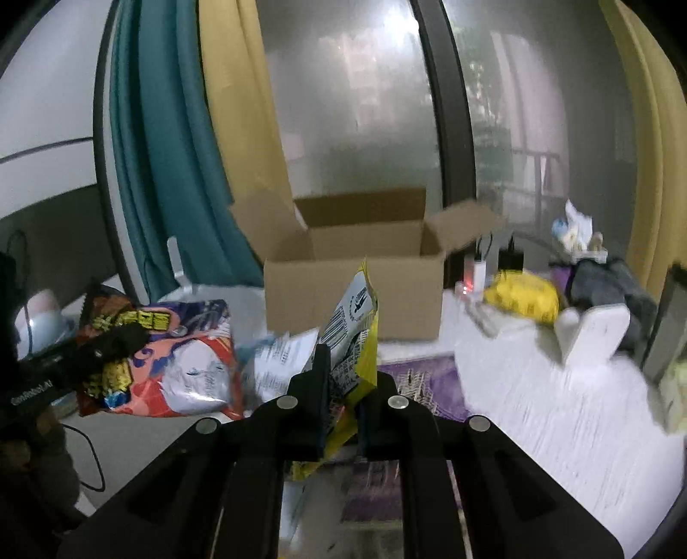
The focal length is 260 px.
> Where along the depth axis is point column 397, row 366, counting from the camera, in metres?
It's about 0.281 metres away.
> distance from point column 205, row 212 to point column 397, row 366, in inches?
21.2 inches
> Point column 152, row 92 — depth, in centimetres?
Its depth is about 39.7 centimetres.
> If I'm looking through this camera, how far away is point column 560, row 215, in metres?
0.507 metres, roughly.
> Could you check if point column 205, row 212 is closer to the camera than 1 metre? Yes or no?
Yes.
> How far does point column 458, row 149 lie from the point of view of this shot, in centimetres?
Roughly 47.9 centimetres from the viewpoint.
